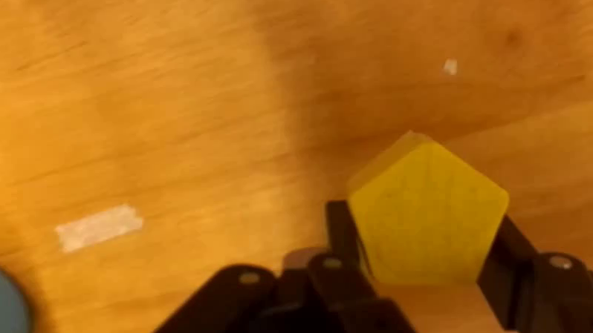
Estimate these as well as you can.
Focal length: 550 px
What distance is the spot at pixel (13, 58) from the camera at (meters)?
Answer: approx. 0.249 m
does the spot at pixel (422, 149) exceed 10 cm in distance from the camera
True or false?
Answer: true
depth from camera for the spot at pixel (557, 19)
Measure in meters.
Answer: approx. 0.210 m
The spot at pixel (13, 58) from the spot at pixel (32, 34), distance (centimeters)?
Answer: approx. 1.4 cm
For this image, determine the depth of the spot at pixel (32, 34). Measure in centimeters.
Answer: approx. 24.6 cm
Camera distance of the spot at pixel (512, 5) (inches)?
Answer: approx. 8.4 in
